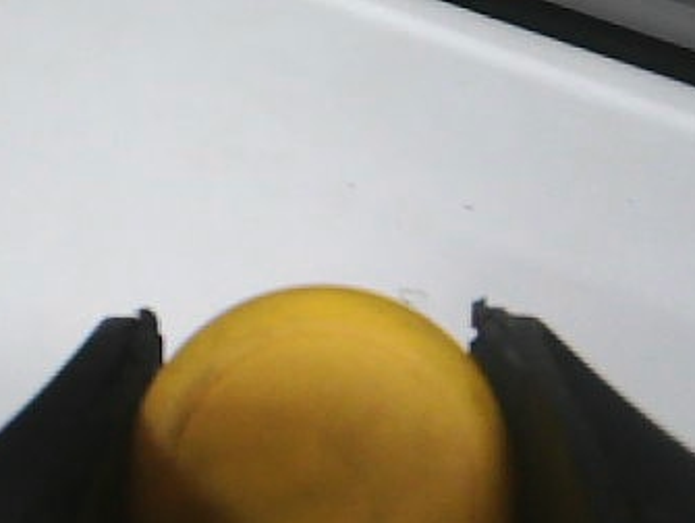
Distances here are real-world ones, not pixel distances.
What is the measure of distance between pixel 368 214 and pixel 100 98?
0.11m

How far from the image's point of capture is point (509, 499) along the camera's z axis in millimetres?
106

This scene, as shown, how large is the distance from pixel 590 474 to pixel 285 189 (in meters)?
0.29

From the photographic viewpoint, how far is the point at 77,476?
0.09m

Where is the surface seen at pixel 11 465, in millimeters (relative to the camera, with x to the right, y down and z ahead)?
(-28, 17, 87)

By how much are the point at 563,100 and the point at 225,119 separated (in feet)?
0.44

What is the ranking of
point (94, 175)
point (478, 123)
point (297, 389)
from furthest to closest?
point (478, 123), point (94, 175), point (297, 389)

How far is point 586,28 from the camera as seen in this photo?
1.292ft

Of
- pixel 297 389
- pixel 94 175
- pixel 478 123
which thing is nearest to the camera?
pixel 297 389

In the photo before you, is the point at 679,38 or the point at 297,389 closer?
the point at 297,389

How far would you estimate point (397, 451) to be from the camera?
0.10 metres

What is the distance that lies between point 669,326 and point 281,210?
0.15 m

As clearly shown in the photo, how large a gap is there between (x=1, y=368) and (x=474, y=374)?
26.6cm

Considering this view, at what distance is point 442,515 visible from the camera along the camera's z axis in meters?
0.10

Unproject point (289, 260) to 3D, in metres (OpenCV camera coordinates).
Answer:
(-0.021, 0.000, 0.368)

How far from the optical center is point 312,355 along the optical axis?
10.4 cm

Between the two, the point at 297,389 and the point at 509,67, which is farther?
the point at 509,67

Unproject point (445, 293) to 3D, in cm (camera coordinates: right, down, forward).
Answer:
(3.5, 1.1, 37.4)

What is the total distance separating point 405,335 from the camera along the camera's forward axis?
0.11 m

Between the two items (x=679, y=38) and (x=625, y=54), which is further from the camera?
(x=625, y=54)

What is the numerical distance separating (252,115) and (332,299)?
11.00 inches

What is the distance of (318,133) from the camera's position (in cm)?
38.3

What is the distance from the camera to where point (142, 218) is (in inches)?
14.29
